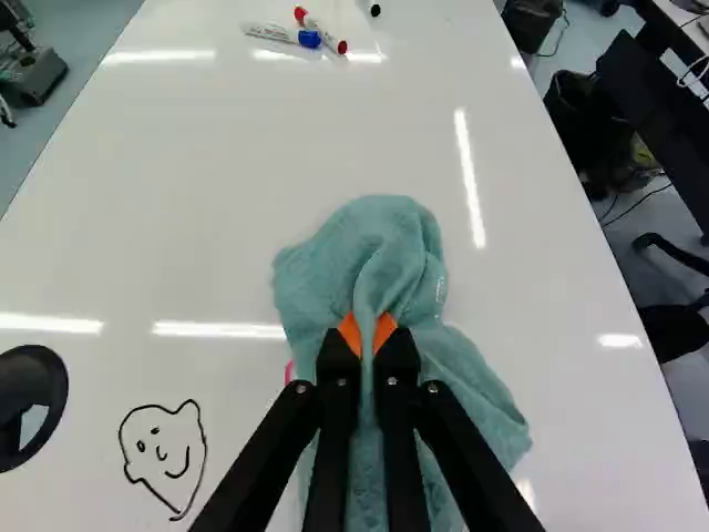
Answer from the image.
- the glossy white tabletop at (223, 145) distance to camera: 0.29 meters
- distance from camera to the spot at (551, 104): 1.03 meters
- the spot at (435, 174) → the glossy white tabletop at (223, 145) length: 0.24 meters
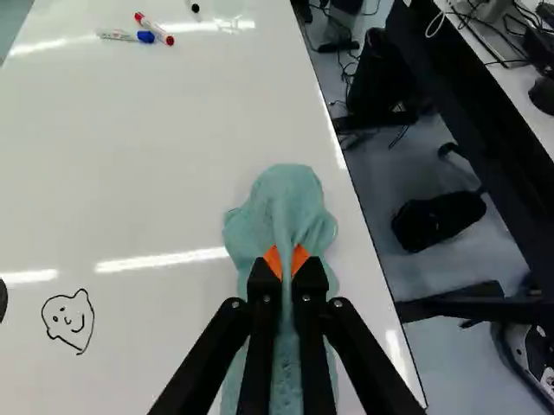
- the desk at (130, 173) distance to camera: 0.30 meters
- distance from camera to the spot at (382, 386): 0.08 meters
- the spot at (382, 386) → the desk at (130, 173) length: 0.36 meters
